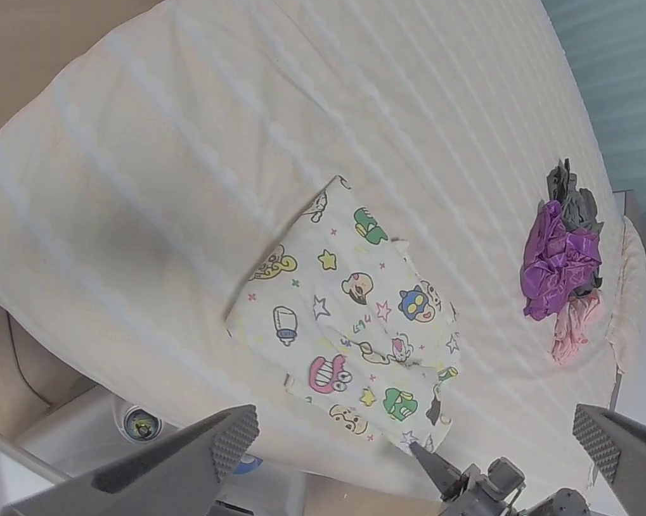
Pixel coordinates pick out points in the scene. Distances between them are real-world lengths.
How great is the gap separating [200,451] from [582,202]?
0.99 metres

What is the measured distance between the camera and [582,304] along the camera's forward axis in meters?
0.68

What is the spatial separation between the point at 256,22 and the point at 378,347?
1.294 ft

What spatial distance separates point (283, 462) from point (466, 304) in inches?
14.42

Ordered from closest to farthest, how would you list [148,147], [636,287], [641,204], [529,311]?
[148,147]
[529,311]
[636,287]
[641,204]

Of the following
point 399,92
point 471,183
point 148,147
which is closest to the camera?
point 148,147

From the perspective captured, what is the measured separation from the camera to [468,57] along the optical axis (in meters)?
0.54

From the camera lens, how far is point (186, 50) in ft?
0.98

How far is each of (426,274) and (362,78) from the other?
29.2 cm

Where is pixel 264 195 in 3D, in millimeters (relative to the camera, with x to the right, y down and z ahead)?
(-61, -63, 344)

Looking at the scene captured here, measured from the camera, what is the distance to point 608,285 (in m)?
1.02

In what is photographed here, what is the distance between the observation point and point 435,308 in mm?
420

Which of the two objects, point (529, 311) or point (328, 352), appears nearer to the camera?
point (328, 352)

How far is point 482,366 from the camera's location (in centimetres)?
53.6

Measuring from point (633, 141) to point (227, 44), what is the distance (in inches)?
74.50

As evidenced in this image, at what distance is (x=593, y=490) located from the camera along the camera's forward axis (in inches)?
38.31

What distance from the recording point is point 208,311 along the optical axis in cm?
31.1

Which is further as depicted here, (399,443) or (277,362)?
(399,443)

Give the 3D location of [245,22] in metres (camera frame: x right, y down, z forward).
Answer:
(-0.101, -0.261, 0.329)

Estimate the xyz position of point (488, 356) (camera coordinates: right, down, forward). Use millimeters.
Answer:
(300, 188, 545)

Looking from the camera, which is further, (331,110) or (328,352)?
(331,110)

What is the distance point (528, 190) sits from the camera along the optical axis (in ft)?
2.11

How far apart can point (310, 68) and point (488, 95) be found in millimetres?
410
